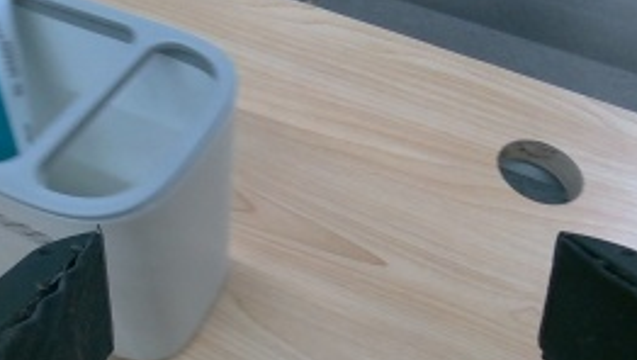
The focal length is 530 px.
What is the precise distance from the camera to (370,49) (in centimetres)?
37.3

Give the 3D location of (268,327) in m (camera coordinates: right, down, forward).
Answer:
(-0.023, 0.066, 0.232)

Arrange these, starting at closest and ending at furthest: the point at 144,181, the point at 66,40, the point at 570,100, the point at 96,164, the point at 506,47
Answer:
the point at 144,181 → the point at 66,40 → the point at 96,164 → the point at 570,100 → the point at 506,47

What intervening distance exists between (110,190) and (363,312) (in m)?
0.130

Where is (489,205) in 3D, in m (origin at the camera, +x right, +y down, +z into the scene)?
(0.093, 0.015, 0.295)

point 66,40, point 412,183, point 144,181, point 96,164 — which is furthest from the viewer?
point 412,183

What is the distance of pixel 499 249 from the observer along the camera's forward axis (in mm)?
277

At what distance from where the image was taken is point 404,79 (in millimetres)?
357

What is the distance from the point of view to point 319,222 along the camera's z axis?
27.3 cm

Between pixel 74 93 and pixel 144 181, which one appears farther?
pixel 74 93

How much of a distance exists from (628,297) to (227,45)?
320 mm

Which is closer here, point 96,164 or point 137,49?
point 137,49

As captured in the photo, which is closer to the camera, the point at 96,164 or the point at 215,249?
the point at 215,249

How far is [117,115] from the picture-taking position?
0.629 ft

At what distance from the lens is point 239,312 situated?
0.769ft

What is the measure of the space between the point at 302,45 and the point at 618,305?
1.029 feet

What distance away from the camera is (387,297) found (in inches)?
9.82

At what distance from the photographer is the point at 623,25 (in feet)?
5.153

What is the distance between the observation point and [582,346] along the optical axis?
0.285 ft

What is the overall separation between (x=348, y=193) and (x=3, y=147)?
16.7 cm

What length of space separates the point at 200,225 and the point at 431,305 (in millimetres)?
129

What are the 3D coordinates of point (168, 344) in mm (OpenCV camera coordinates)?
(-60, 66, 203)

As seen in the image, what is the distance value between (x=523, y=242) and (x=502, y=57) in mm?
1239
